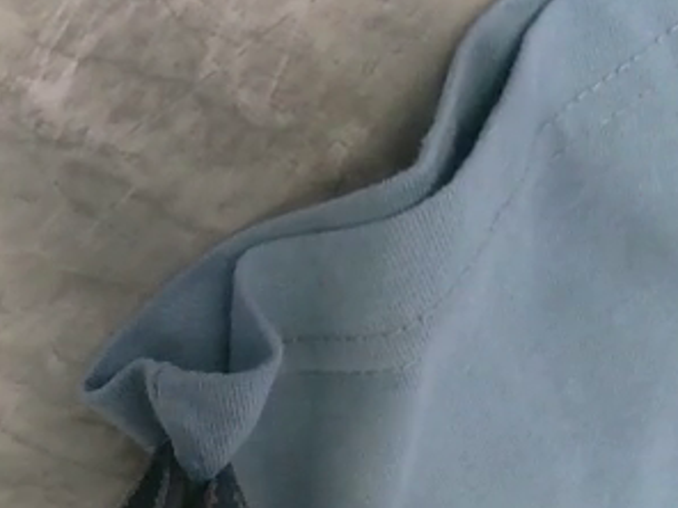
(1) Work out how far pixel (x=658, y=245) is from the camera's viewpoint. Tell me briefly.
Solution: The distance between the lens and pixel (x=658, y=245) is 16.6 cm.
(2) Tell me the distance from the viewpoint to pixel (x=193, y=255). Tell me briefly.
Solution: Pixel (x=193, y=255) sits 13.7 cm from the camera.
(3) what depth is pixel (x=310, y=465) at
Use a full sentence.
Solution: Seen from the camera, pixel (x=310, y=465) lies at a depth of 15.5 cm.
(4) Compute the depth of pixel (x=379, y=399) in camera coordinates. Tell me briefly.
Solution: The picture puts pixel (x=379, y=399) at a depth of 15.4 cm.
